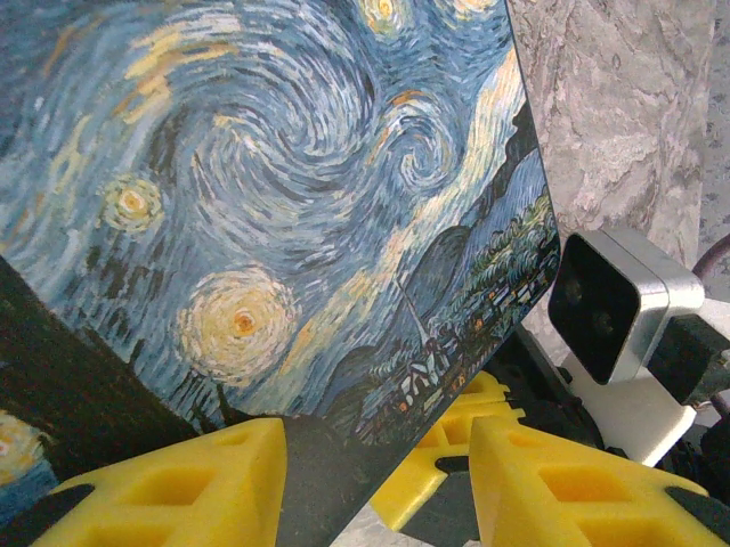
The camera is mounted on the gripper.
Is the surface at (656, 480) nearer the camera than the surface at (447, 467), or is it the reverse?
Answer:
the surface at (656, 480)
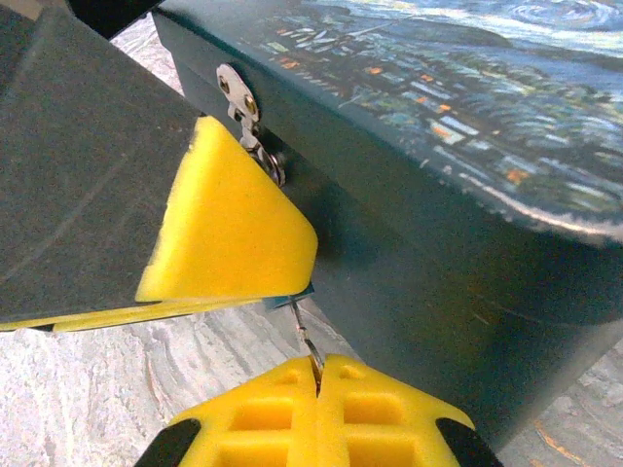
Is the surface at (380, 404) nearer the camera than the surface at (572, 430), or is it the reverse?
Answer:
the surface at (380, 404)
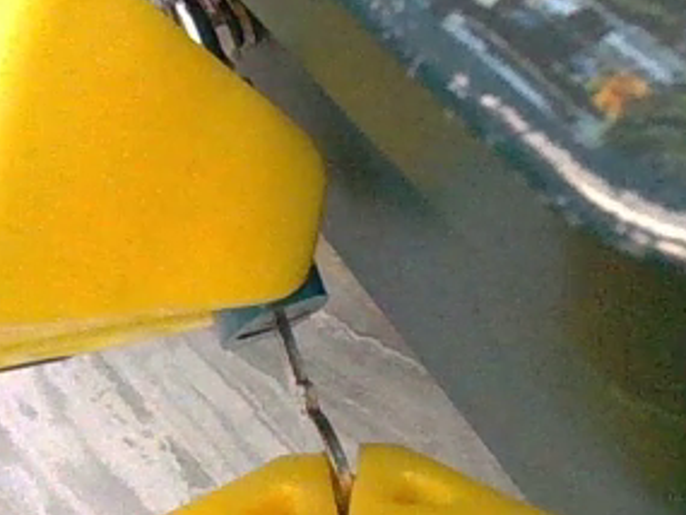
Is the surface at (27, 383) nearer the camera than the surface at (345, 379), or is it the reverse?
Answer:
the surface at (345, 379)
